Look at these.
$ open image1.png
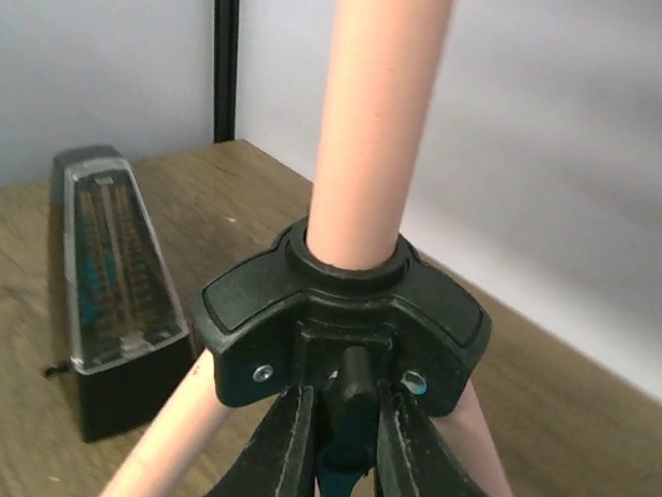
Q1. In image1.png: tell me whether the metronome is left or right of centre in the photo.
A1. Left

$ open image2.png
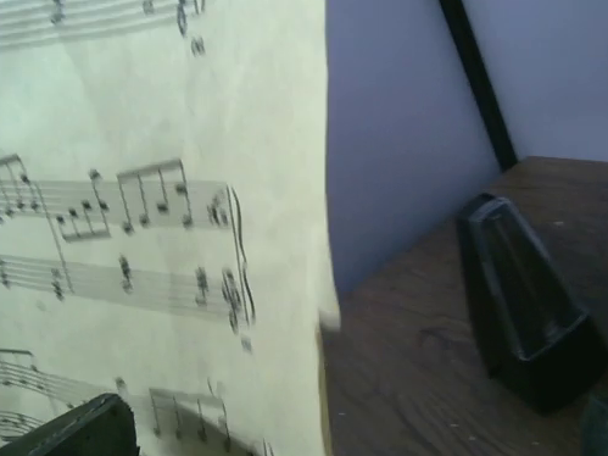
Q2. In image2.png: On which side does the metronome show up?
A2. Right

